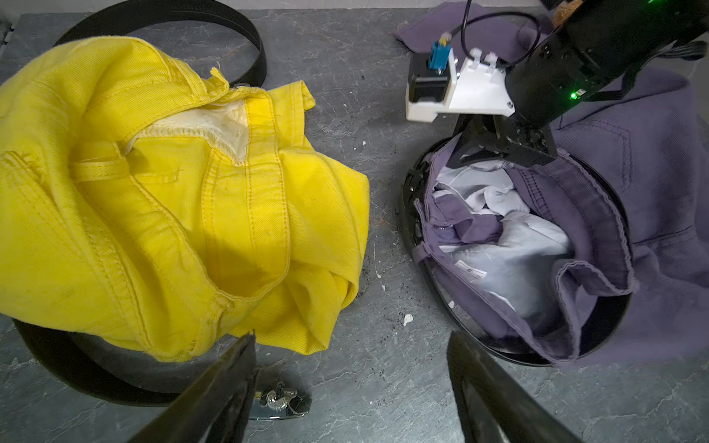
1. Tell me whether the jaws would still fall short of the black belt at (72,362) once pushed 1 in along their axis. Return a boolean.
True
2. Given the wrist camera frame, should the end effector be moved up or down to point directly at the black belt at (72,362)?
Down.
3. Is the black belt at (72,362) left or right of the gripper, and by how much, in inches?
Left 9.5 in.
